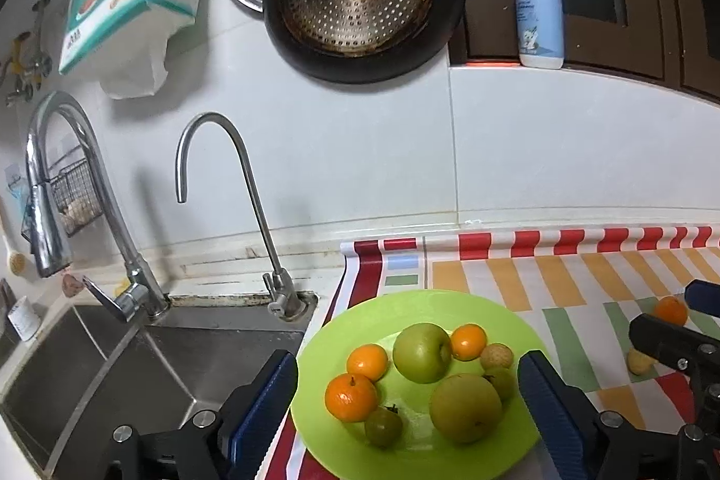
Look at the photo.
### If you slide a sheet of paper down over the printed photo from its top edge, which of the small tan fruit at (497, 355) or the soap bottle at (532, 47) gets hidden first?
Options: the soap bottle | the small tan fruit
the soap bottle

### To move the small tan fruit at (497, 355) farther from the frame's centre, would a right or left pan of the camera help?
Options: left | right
left

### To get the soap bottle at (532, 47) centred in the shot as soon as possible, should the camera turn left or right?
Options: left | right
right

